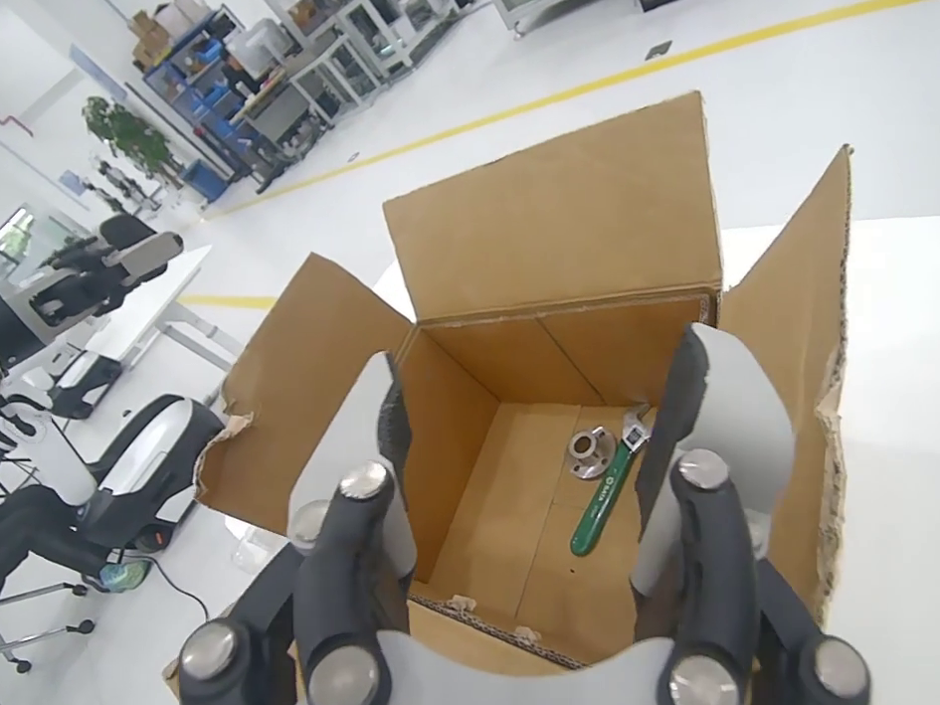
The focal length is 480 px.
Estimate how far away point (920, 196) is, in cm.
112.3
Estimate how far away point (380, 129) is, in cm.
373.7
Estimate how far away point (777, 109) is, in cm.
156.6
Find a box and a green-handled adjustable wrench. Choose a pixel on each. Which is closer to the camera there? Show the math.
Box: pixel (559, 268), depth ≈ 36.9 cm
Green-handled adjustable wrench: pixel (604, 498), depth ≈ 43.2 cm
Depths: 36.9 < 43.2
Closer to the camera: box
